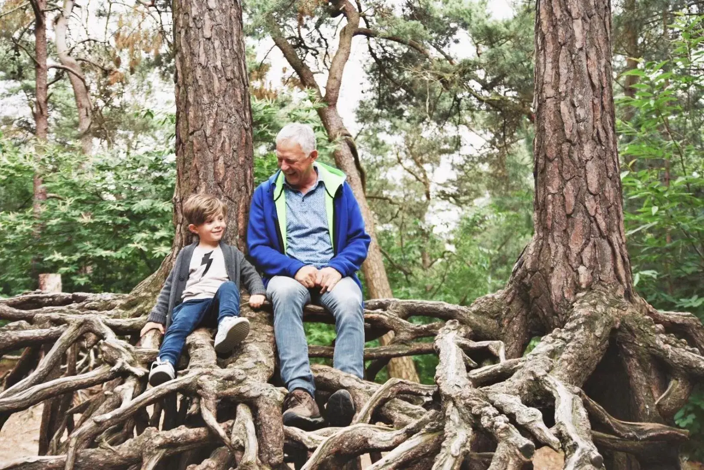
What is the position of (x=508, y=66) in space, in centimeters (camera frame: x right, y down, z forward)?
(220, -237, 926)

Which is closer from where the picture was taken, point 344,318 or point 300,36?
point 344,318

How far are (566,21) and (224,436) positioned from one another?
9.75 ft

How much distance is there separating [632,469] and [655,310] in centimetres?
92

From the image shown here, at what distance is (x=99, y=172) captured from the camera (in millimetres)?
7426

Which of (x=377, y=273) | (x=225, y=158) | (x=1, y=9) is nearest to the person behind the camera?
(x=225, y=158)

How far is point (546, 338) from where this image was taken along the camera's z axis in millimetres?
3338

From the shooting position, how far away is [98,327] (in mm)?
3418

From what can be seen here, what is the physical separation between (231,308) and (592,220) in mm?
2026

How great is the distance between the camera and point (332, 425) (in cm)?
288

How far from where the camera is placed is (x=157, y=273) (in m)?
4.03

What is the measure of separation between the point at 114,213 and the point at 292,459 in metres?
4.76

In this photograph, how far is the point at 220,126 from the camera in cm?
400

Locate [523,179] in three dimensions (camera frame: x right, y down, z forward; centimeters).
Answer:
(297, -95, 1137)

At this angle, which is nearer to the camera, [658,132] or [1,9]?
[658,132]

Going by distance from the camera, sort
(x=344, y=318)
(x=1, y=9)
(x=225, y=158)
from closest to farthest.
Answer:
1. (x=344, y=318)
2. (x=225, y=158)
3. (x=1, y=9)

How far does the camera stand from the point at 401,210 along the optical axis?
1309 cm

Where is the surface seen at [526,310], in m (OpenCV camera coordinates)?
(1.07, 0.46, 4.02)

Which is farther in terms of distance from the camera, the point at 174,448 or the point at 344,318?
the point at 344,318

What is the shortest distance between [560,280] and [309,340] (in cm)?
480

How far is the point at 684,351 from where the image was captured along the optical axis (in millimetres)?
3324

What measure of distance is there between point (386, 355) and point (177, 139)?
6.15ft

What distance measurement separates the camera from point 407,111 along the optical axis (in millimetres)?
11469
